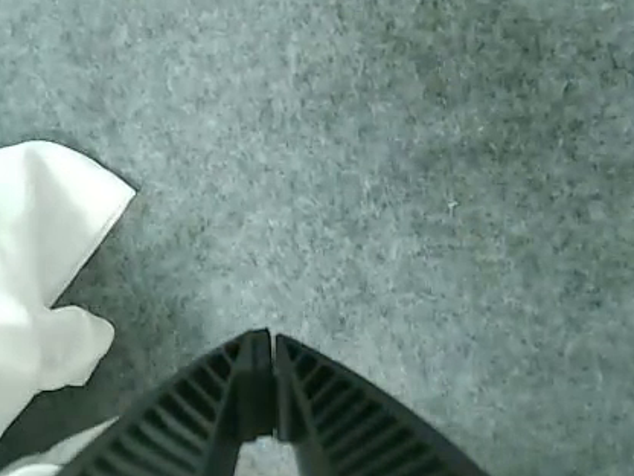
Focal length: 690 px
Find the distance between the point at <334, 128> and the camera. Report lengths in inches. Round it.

It's 10 in away.

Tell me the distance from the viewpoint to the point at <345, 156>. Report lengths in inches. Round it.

The camera is 10 in from the point at <345, 156>.

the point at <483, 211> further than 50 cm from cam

no

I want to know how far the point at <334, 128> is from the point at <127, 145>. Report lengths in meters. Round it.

Straight line: 0.08 m.

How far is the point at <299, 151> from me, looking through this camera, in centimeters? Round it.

Close to 26 cm.

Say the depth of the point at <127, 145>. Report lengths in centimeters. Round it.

I'd estimate 27 cm.

